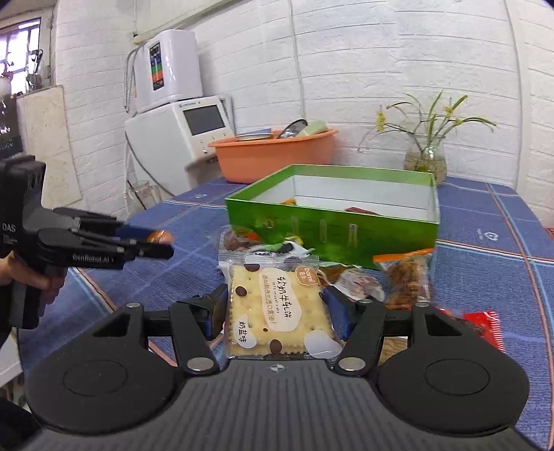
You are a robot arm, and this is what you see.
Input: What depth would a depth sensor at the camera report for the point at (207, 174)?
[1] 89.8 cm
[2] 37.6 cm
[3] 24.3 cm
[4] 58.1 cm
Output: [1] 89.8 cm
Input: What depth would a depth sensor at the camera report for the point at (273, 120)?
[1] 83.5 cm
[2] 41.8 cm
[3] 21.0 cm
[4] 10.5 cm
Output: [1] 83.5 cm
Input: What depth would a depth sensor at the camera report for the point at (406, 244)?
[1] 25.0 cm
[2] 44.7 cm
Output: [1] 25.0 cm
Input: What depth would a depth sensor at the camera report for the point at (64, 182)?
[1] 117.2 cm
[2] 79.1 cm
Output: [2] 79.1 cm
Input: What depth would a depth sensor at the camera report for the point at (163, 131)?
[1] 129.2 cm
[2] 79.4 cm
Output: [2] 79.4 cm
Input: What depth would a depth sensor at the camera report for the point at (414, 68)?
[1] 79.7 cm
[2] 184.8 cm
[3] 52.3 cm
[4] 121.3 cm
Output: [3] 52.3 cm
